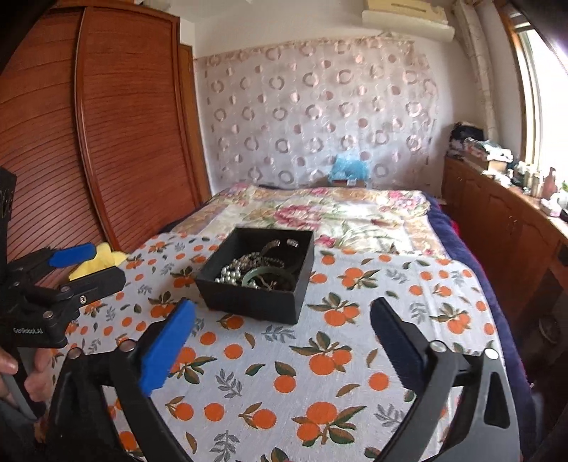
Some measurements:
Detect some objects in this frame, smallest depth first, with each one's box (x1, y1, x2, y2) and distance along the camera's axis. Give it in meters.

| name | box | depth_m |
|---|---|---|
| floral bedspread | [67, 233, 501, 462] | 0.174 |
| black box | [196, 227, 314, 324] | 0.231 |
| jade bangle | [241, 266, 296, 291] | 0.300 |
| floral bedspread | [174, 184, 447, 258] | 1.050 |

